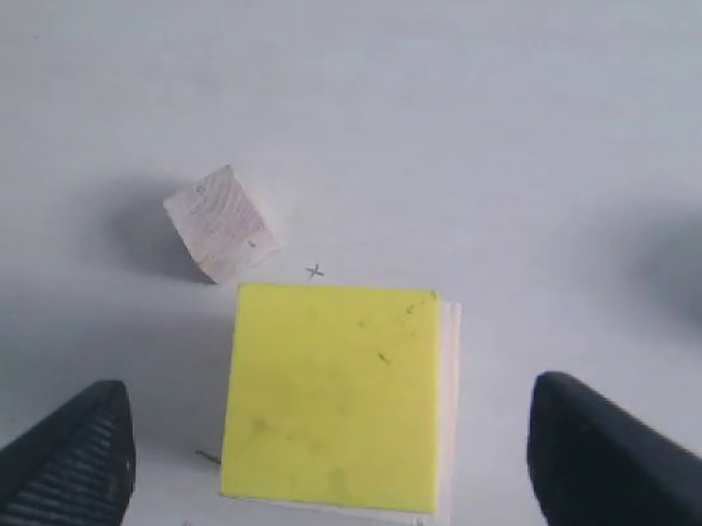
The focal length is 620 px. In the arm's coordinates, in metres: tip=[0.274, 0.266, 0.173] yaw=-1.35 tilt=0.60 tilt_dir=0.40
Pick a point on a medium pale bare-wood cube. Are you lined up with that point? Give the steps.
Medium pale bare-wood cube: at (228, 238)
Spot straight below the gripper: (348, 413)
Gap right in the image ~ -0.065 m
Gap up in the image ~ 0.078 m
Image right, in the arm's axes = (cos(yaw), sin(yaw)) = (cos(-1.35), sin(-1.35)) = (0.219, -0.976)
Image up, in the arm's axes = (-sin(yaw), cos(yaw)) = (0.976, 0.219)
Move = gap right * image right + gap up * image up = -0.065 * (0.219, -0.976) + 0.078 * (0.976, 0.219) = (0.062, 0.081) m
Goal = tip + move = (0.274, 0.266) + (0.062, 0.081) = (0.336, 0.347) m
Length of the move = sqrt(0.062**2 + 0.081**2) = 0.102 m
Lined up (within 0.02 m)? 0.102 >= 0.02, so no
